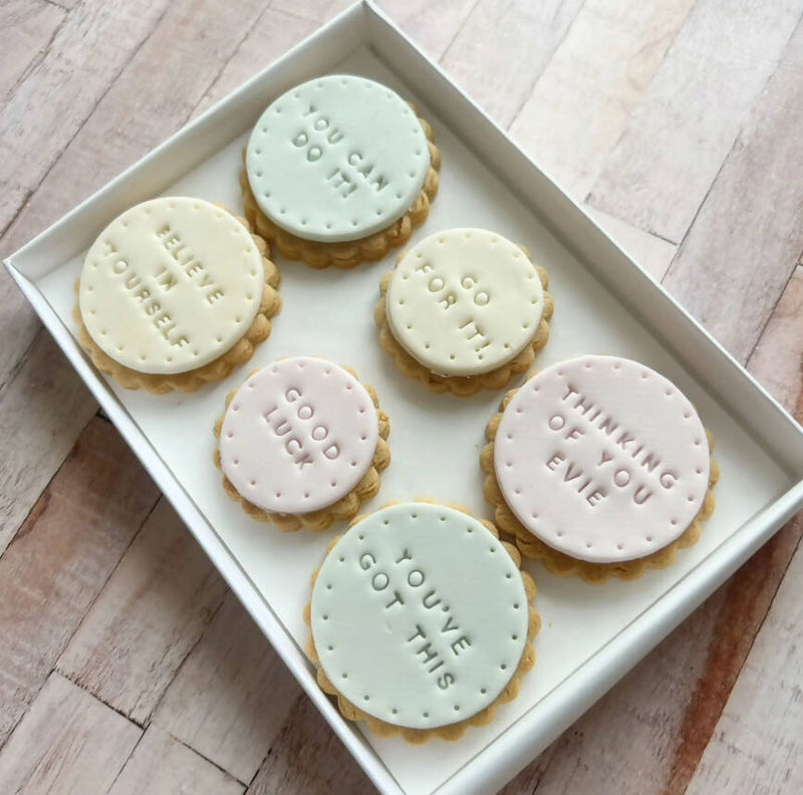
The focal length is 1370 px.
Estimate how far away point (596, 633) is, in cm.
40.2
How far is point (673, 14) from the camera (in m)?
0.475
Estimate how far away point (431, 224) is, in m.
0.443
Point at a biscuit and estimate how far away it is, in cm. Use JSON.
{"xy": [421, 621], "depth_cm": 39.6}
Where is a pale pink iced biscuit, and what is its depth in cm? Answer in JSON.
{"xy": [599, 464], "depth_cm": 40.3}
